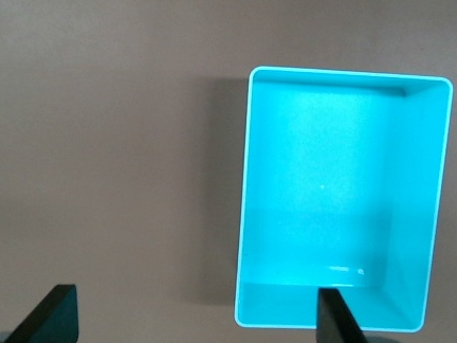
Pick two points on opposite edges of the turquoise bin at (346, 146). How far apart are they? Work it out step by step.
Physical size ≈ 25.2 cm
Edges: (243, 195), (438, 207)
Size in the image = √((438 - 243)² + (207 - 195)²) = 195 px
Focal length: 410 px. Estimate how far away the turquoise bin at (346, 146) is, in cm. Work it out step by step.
Depth = focal length · physical size / size in the image = 410 · 25.2 / 195 = 53.0 cm
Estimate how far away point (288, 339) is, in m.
0.623
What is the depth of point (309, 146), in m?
0.584
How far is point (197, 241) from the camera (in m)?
0.599
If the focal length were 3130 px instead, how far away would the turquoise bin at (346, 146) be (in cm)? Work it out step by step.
Depth = focal length · physical size / size in the image = 3130 · 25.2 / 195 = 404.5 cm
